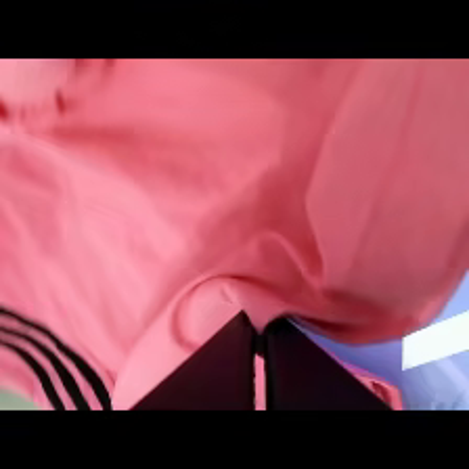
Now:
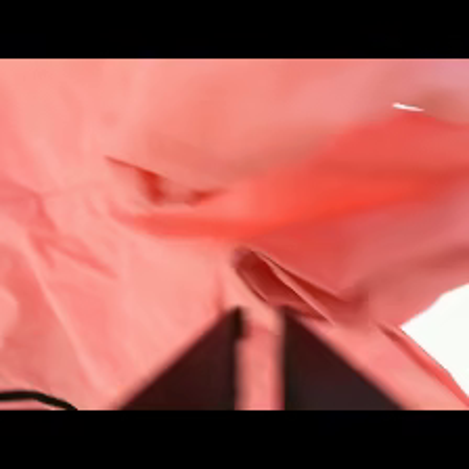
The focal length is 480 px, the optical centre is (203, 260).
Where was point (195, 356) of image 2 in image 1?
on the gripper
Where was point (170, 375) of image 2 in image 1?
on the gripper
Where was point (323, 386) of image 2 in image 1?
on the gripper
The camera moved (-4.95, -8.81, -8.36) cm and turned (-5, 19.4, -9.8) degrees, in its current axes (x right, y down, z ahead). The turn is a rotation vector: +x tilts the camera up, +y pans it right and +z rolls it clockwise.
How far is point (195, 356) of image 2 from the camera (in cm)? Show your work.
Same point in image 1: it moves with the camera, so can't triangulate
Estimated depth ≈ 12.4 cm
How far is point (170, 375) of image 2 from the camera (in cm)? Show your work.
Same point in image 1: it moves with the camera, so can't triangulate
Estimated depth ≈ 11.4 cm
